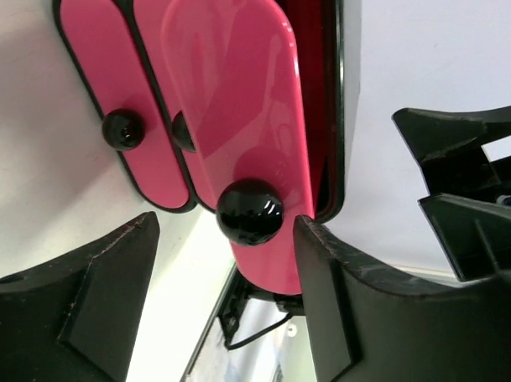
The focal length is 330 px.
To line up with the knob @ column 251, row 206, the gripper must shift right.
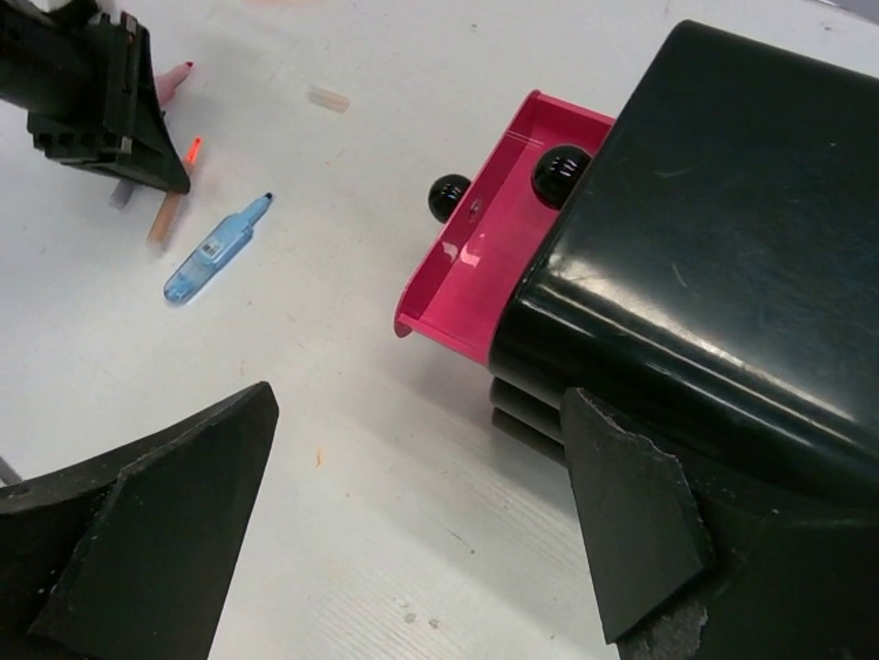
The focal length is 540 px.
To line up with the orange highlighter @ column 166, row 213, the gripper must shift left.
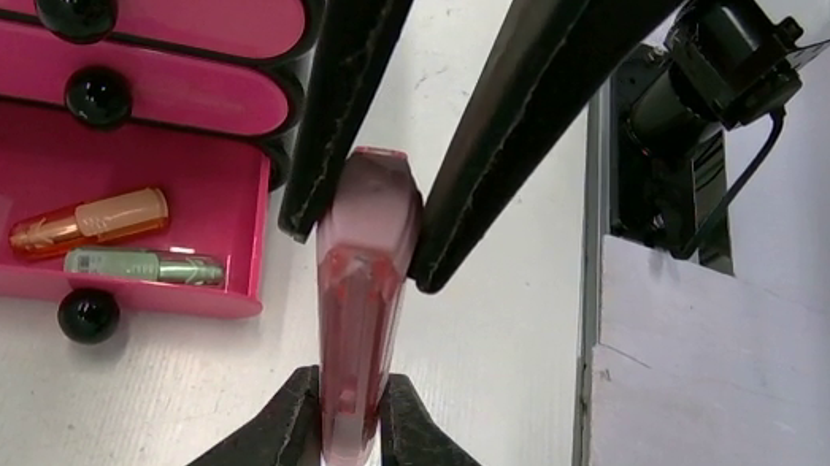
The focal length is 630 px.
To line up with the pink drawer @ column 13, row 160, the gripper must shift left.
